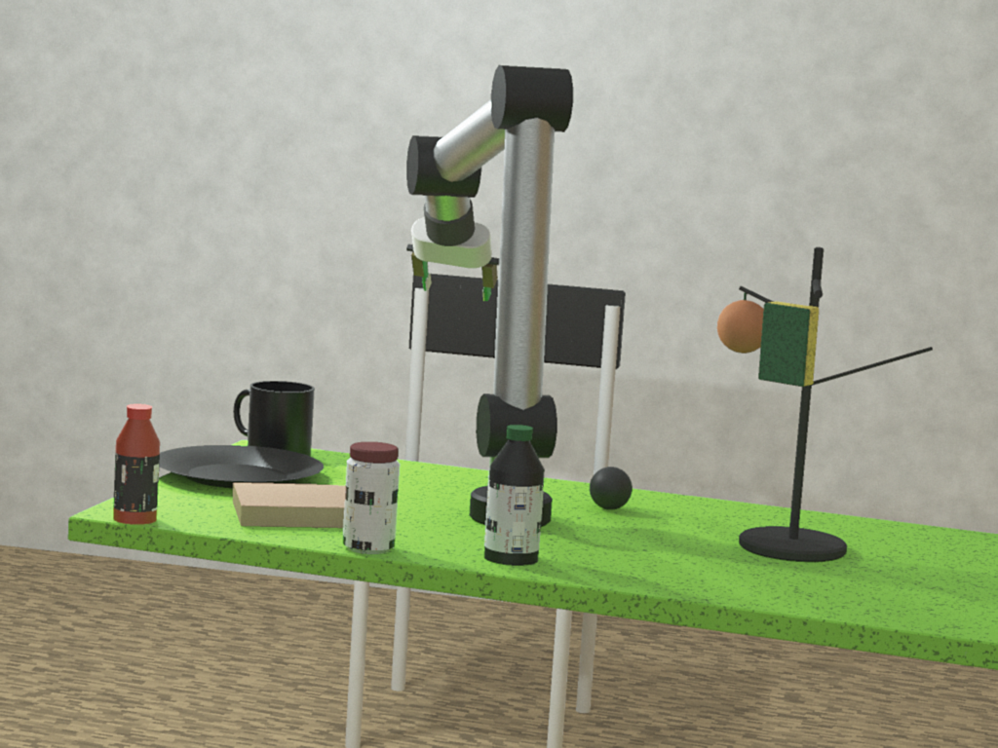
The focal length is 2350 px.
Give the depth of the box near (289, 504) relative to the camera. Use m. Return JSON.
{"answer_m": 2.9}
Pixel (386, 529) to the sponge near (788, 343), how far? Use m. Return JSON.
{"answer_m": 0.5}
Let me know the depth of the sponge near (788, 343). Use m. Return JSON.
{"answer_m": 2.7}
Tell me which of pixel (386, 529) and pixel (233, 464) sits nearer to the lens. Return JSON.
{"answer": "pixel (386, 529)"}
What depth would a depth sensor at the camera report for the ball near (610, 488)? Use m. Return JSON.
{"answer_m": 3.0}
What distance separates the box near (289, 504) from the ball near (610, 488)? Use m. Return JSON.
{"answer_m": 0.4}
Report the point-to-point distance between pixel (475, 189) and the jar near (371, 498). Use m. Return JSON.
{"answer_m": 0.6}
